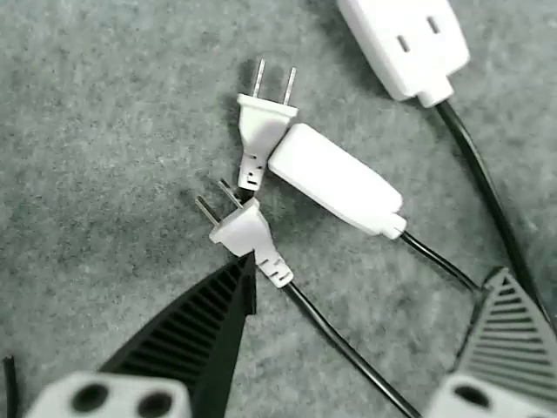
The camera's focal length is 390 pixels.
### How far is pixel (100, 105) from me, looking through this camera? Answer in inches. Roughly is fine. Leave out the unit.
7

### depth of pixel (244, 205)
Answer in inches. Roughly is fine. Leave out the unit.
7

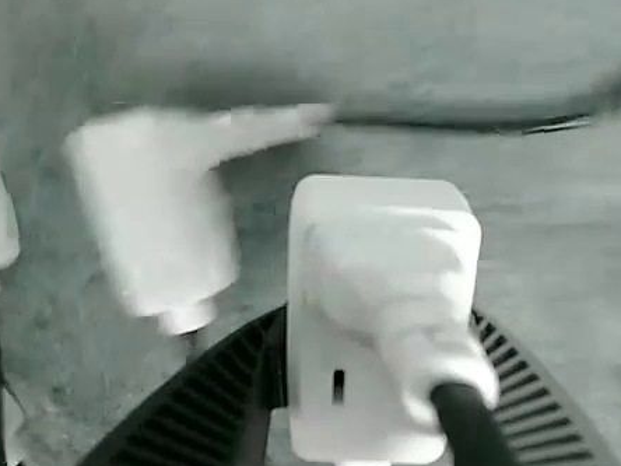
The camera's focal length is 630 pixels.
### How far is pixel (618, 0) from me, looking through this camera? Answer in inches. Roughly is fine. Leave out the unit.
6

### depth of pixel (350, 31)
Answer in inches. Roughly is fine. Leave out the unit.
6

